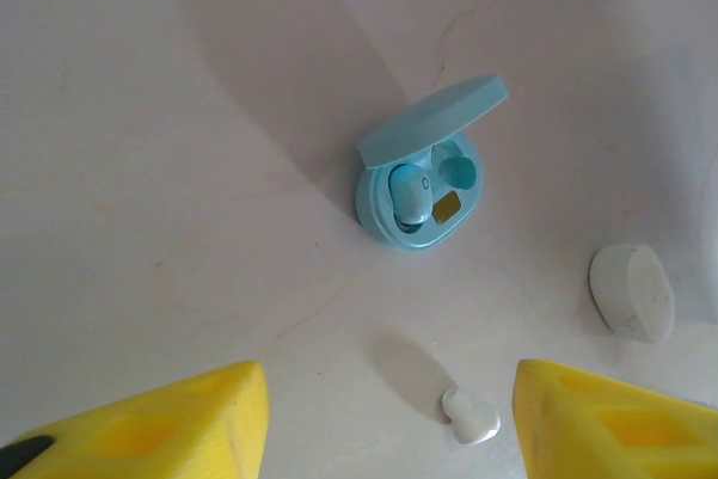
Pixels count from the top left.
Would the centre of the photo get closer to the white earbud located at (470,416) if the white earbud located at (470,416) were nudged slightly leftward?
yes
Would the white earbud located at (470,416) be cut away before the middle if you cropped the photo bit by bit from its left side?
no
